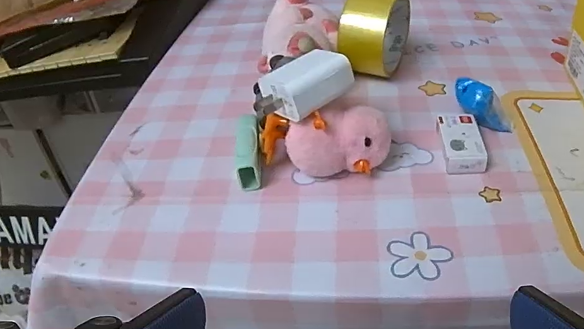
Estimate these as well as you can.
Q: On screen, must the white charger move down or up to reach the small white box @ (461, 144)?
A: down
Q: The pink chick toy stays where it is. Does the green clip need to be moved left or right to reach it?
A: right
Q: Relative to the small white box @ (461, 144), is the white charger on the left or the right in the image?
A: left
